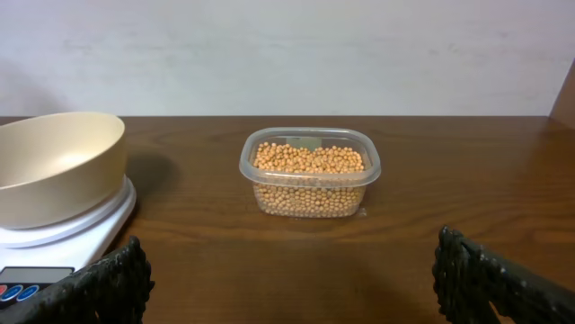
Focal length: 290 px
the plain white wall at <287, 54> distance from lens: 55.7 cm
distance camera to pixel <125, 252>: 8.8 cm
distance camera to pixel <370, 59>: 56.4 cm
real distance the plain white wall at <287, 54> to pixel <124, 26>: 30.4 cm
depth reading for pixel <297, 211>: 34.2 cm
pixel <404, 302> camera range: 26.0 cm
